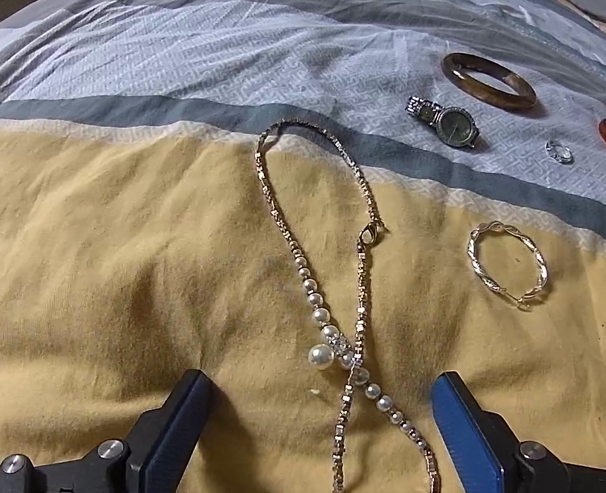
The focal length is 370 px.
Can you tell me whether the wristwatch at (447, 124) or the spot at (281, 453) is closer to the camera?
The spot at (281, 453).
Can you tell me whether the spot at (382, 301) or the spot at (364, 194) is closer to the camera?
The spot at (382, 301).
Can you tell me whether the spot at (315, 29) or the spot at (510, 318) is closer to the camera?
The spot at (510, 318).
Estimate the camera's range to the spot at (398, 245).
13.2 centimetres.
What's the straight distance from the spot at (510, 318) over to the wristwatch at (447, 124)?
11.9 centimetres.
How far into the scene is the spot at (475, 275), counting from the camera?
12.8 centimetres.
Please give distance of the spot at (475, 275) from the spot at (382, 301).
4.1 centimetres.
